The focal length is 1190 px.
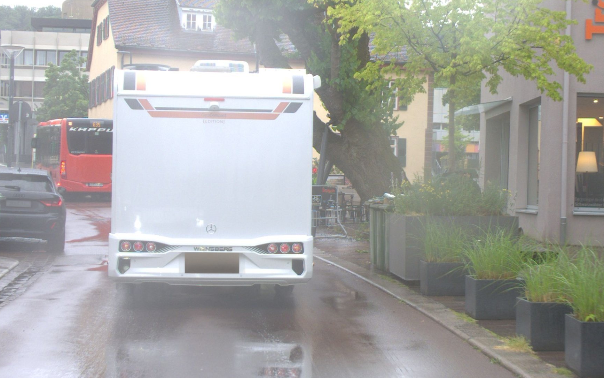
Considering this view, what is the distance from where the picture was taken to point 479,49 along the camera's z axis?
48.6 ft

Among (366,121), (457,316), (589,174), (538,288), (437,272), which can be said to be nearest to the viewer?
(538,288)

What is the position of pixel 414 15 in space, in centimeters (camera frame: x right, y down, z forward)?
(145, -222, 1542)

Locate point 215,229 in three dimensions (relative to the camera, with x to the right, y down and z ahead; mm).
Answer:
(-929, 436, 12799)

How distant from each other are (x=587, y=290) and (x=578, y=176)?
15206 mm

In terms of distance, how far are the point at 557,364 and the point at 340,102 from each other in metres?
16.5

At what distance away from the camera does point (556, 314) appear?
971 cm

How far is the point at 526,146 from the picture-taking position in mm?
27486

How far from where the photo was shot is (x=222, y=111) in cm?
1276

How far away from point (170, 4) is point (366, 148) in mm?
39888

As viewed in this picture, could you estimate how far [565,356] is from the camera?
969 cm

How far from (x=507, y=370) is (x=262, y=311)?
5900 millimetres

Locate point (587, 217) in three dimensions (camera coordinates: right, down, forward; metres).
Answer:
(5.61, 0.55, 23.52)

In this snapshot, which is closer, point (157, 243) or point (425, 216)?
point (157, 243)

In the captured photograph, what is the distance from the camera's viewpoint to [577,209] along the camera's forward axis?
77.3ft

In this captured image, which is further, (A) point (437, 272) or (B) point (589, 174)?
(B) point (589, 174)

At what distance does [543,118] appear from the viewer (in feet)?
89.0

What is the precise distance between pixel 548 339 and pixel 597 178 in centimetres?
1974

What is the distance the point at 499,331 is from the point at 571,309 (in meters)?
2.89

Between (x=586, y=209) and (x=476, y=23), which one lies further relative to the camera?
(x=586, y=209)

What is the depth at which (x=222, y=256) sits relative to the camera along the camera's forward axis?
41.7 ft

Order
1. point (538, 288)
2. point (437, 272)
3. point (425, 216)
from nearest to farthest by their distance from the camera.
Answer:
point (538, 288), point (437, 272), point (425, 216)

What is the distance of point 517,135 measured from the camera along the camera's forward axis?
103 feet
